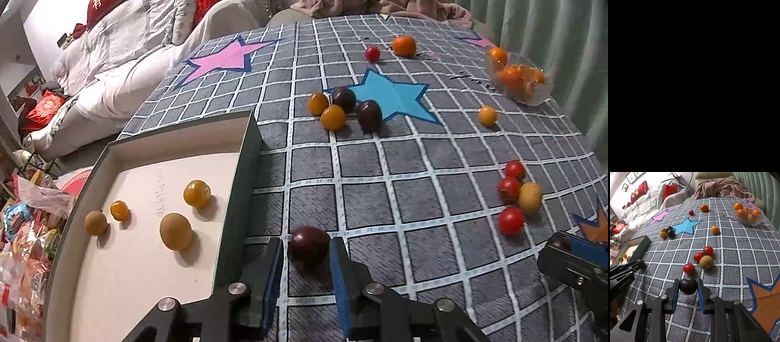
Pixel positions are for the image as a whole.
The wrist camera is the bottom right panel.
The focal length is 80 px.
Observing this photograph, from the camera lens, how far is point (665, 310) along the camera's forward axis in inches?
2.24

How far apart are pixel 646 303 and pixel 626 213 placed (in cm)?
294.0

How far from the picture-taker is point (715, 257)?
0.548 feet

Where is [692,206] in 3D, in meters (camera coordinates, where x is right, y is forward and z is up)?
(-0.007, 0.415, 0.304)

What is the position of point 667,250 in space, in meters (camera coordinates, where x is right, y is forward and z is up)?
(-0.080, 0.222, 0.020)

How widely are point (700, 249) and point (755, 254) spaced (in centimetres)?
13.4

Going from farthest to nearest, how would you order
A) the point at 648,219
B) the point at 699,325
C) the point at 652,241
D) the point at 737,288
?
the point at 648,219
the point at 652,241
the point at 737,288
the point at 699,325

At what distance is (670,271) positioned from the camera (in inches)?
6.83

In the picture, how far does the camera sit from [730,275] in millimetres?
137

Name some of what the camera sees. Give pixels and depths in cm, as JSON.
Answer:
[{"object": "small tomato", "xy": [691, 212], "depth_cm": 31.9}, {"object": "checked tablecloth", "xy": [735, 250], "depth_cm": 16.6}, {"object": "yellow fruit", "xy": [714, 229], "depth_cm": 20.4}, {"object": "tan fruit", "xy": [706, 262], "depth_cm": 14.2}]

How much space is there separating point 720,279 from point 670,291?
0.093 metres

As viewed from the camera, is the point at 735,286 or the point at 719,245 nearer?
the point at 735,286

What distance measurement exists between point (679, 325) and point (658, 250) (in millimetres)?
210

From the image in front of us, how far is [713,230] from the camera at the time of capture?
0.206 metres

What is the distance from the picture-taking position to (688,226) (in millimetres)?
272

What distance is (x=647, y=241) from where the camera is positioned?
0.267 metres

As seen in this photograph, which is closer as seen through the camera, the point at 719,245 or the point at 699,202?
the point at 719,245

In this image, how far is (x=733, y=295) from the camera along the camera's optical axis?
113 mm
